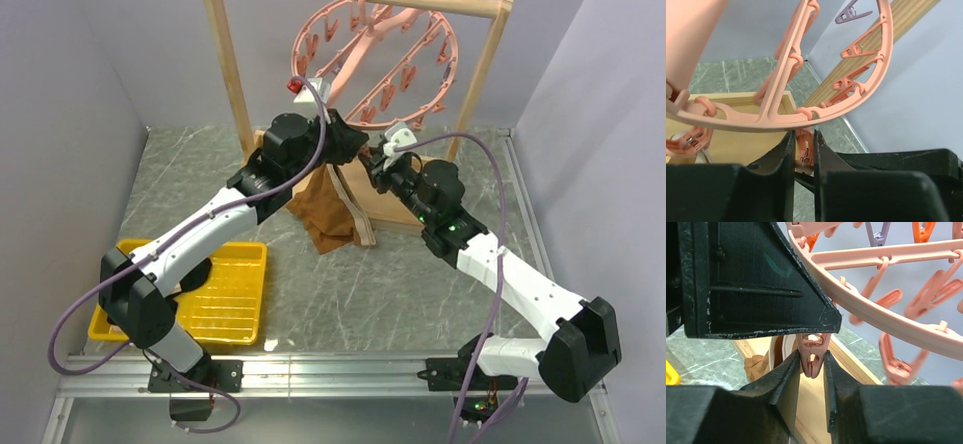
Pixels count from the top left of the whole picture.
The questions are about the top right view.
Is the fingertip distance to the pink clip at column 804, row 148 shorter than 3.1 centimetres? Yes or no? yes
